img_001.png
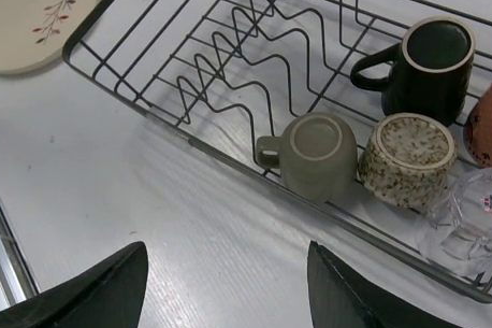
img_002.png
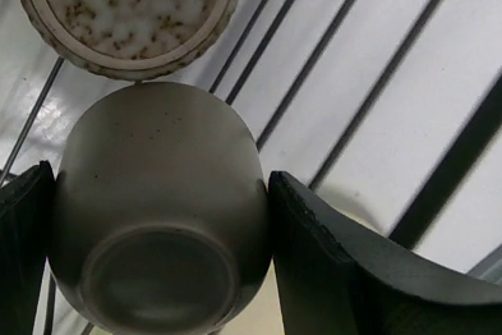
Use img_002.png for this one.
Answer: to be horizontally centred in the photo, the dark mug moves right.
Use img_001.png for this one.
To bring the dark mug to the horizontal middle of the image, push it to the left.
